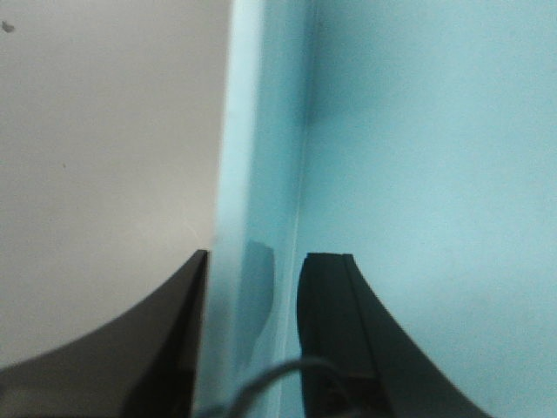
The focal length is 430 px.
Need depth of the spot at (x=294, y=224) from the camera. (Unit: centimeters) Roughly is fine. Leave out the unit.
21

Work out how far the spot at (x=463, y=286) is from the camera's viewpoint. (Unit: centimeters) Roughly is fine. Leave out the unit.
21

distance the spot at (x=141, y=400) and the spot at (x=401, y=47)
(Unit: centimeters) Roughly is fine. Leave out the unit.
20

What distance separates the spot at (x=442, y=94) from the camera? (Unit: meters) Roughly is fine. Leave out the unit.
0.21

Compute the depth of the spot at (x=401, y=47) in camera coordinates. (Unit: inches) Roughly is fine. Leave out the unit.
8

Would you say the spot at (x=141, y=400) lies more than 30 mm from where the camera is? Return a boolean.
True

